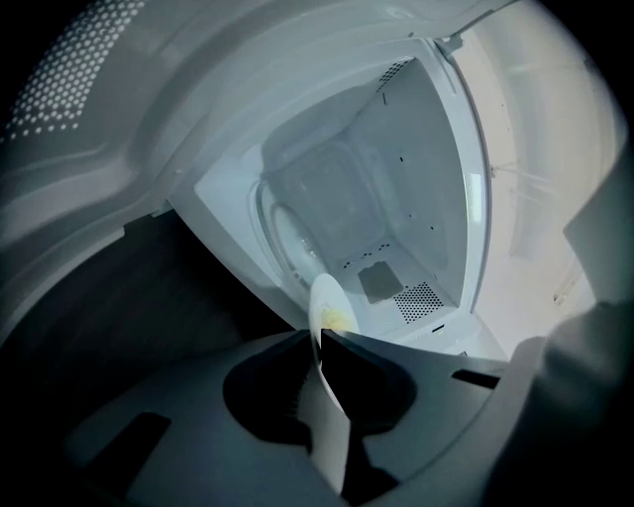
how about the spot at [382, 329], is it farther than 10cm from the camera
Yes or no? yes
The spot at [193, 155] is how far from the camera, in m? approx. 0.08m
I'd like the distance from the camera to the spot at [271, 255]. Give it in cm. approx. 17cm
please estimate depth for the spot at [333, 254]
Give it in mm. approx. 419mm
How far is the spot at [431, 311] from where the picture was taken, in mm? approx. 203mm
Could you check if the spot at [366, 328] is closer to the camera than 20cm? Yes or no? no
